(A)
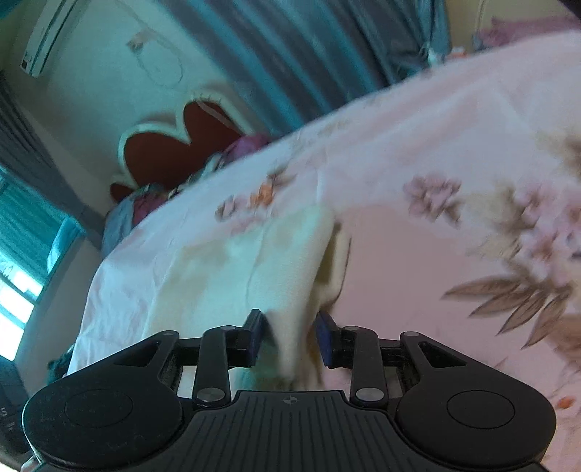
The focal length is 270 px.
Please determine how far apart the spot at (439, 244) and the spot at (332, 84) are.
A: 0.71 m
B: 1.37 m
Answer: B
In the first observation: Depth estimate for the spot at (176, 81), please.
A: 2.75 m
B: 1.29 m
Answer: B
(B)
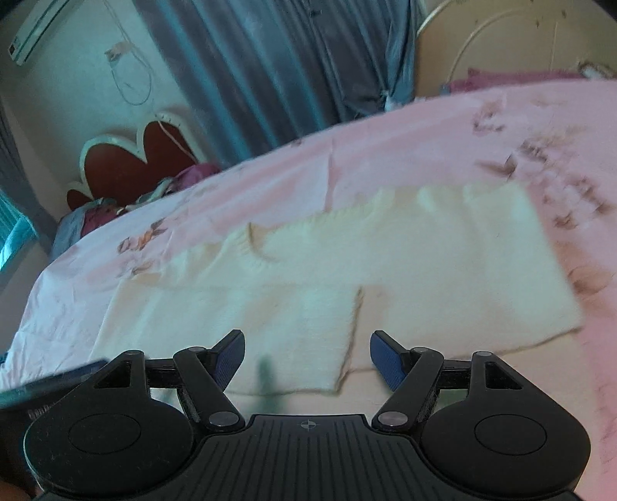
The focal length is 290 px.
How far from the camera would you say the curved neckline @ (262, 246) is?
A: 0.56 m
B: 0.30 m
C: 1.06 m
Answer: B
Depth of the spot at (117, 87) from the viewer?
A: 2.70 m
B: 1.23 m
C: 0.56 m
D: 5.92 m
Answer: B
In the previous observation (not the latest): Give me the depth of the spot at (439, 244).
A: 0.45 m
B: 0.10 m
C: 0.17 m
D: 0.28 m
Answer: C
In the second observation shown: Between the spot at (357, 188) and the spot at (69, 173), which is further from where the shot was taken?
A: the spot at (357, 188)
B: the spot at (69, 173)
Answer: B
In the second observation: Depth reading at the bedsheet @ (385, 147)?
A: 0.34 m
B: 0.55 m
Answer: A
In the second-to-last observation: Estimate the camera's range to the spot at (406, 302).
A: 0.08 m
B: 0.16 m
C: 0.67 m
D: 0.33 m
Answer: B
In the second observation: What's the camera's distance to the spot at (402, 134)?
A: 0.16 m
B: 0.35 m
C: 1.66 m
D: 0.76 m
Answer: B
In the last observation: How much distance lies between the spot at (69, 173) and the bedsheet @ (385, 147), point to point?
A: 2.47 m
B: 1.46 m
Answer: A
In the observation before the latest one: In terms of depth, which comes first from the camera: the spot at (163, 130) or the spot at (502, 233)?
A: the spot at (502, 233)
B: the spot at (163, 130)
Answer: A
